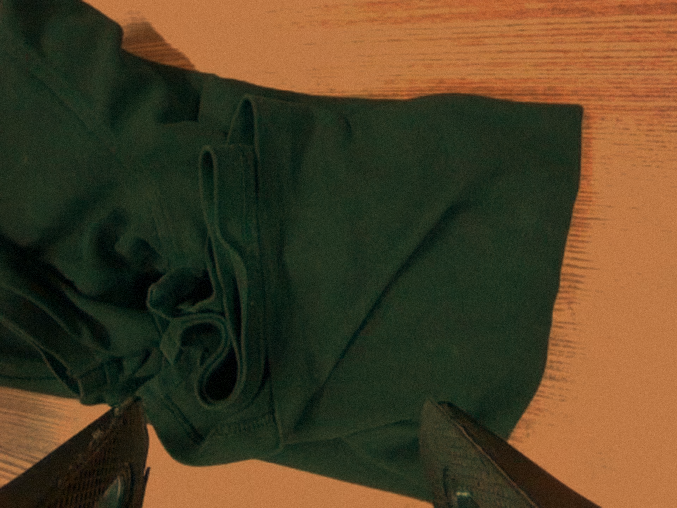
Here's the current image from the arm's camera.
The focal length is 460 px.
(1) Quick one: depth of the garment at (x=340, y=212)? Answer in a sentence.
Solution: I'd estimate 20.9 cm.
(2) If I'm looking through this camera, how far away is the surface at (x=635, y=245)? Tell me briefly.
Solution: 21.9 cm, roughly.
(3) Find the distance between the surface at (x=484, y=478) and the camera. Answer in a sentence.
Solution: The camera is 7.0 cm from the surface at (x=484, y=478).
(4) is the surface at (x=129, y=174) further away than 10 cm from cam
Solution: Yes.
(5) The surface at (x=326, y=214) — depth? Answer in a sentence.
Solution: Its depth is about 21.0 cm.
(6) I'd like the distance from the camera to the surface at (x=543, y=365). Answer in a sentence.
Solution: I'd estimate 20.5 cm.
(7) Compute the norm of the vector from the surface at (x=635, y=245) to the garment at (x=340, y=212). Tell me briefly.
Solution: Somewhere around 13.4 cm.
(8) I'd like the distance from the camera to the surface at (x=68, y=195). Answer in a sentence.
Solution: Its depth is about 23.5 cm.
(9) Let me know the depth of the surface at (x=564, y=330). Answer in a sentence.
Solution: It's roughly 22.3 cm from the lens.
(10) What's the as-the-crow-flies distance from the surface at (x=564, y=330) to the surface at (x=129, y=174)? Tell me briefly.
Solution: About 23.0 cm, straight-line.
